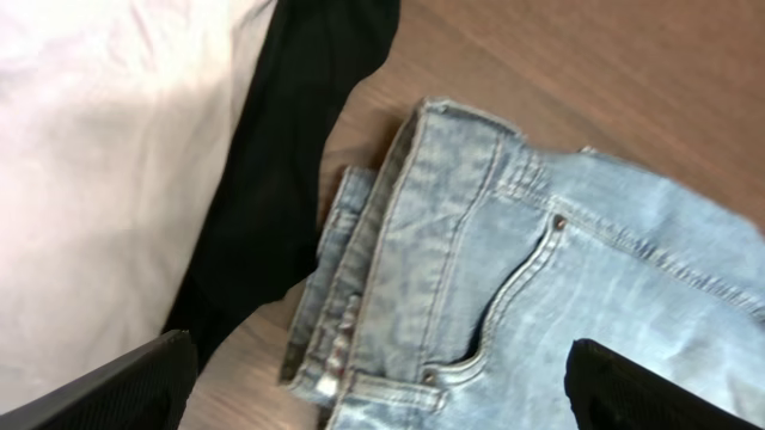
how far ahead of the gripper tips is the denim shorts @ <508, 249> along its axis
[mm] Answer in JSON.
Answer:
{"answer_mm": 123}
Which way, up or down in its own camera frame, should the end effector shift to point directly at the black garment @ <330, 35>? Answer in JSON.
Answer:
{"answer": "up"}
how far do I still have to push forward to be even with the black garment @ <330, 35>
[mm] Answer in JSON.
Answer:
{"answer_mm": 163}
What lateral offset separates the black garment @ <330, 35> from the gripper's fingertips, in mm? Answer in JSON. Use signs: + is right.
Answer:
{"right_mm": -29}
